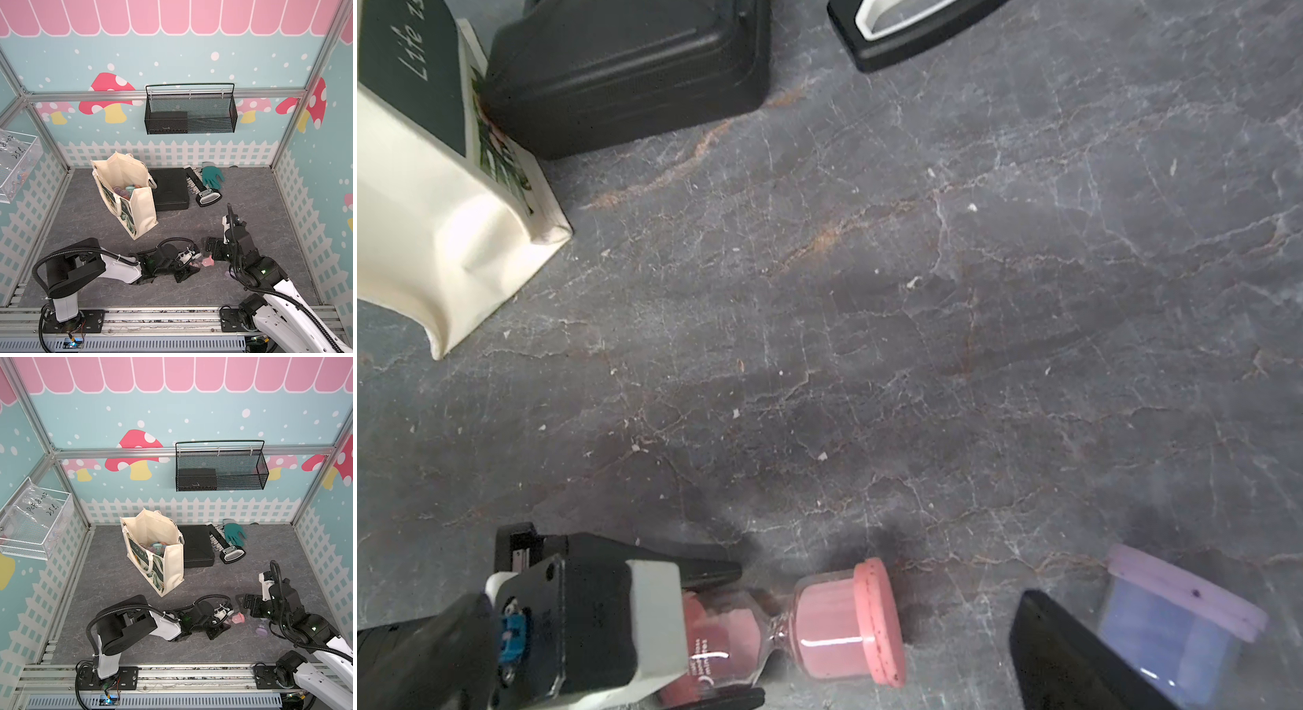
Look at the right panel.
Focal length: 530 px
end-effector offset to the purple hourglass located at (1175, 640): Right: 135 mm, down: 72 mm and forward: 50 mm.
